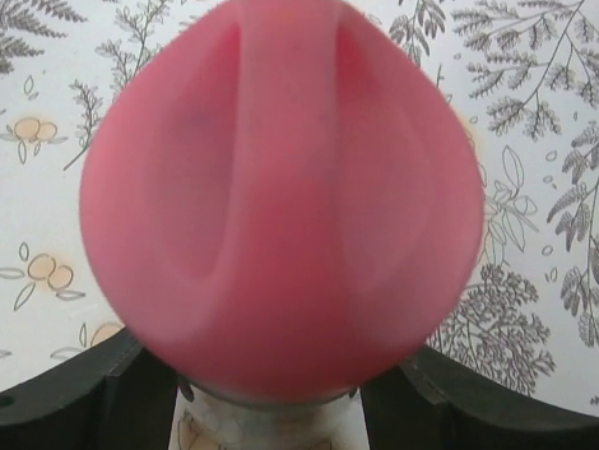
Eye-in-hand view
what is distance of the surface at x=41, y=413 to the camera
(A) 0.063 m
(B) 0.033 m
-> (A)
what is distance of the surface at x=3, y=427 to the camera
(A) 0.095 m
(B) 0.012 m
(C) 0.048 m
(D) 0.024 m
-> (C)
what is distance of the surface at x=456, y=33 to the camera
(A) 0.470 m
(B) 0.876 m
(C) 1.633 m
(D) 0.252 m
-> (D)
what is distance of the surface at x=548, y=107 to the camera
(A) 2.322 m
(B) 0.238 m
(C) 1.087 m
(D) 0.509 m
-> (B)
